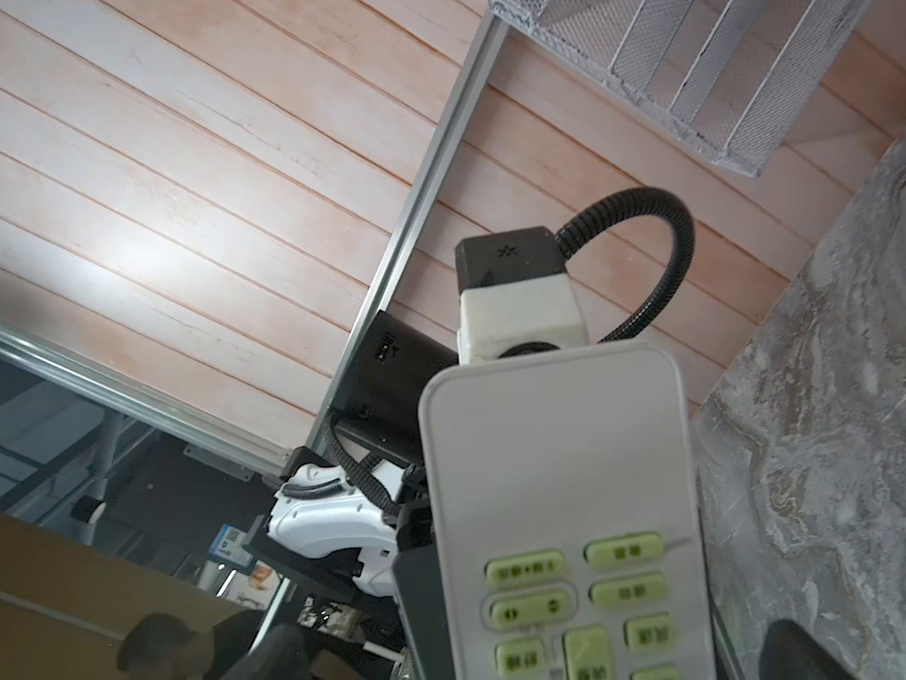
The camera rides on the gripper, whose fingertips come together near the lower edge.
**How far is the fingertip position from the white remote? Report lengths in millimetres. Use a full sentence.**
Measured at the fingertips, my distance to the white remote is 19 millimeters.

